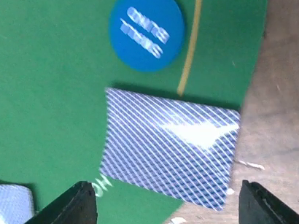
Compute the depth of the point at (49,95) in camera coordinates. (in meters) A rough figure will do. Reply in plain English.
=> The depth of the point at (49,95) is 0.21 m.
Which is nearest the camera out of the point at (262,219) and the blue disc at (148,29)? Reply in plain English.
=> For the point at (262,219) versus the blue disc at (148,29), closer to the camera is the point at (262,219).
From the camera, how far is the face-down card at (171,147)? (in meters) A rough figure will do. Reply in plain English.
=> The face-down card at (171,147) sits 0.18 m from the camera.
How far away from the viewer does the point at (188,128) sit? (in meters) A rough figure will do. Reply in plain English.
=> The distance from the camera to the point at (188,128) is 0.17 m.
